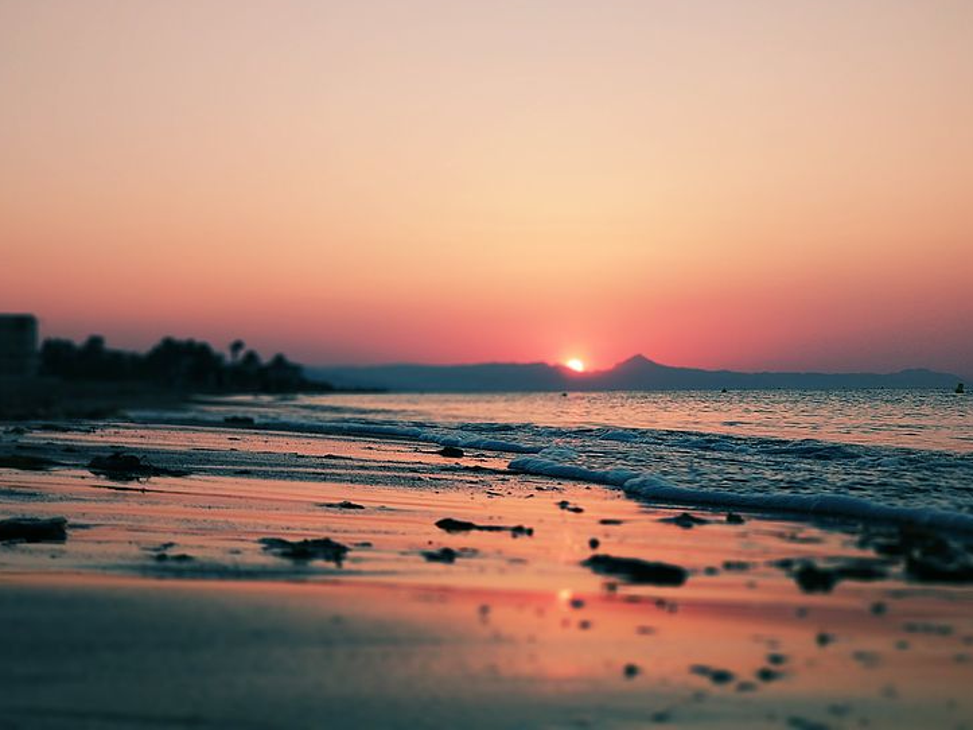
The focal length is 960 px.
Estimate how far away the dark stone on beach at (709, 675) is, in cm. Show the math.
Edge pixels: (689, 669), (734, 680)
Actual span ~ 31.7 cm
Span in pixels = sqrt((734 - 689)**2 + (680 - 669)**2) = 46 px
Distance from the camera = focal length * actual span / span in pixels = 960 * 31.7 / 46 = 661.6 cm
